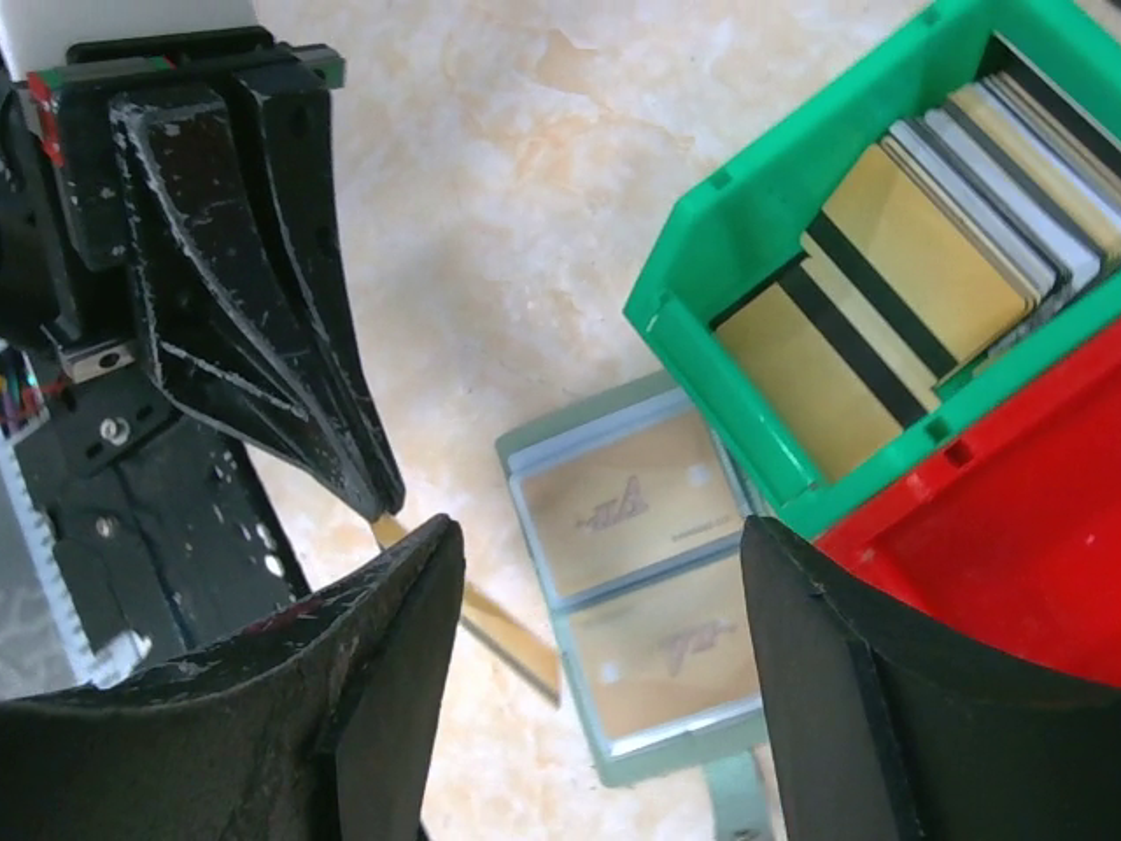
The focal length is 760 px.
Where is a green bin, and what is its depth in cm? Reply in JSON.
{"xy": [731, 237], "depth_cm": 29.1}
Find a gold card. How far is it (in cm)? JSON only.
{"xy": [633, 503], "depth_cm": 32.7}
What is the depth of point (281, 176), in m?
0.193
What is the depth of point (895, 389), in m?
0.310
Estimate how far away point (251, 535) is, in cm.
37.6
